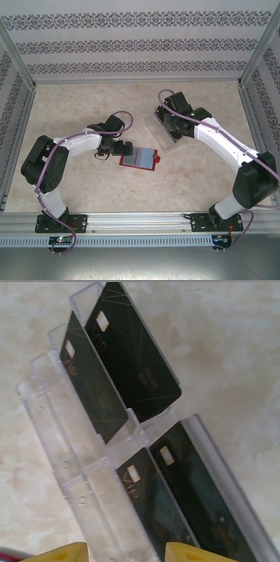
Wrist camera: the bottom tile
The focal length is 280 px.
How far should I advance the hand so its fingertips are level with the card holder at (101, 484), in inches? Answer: 5.8in
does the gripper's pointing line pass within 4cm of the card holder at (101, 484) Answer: nope
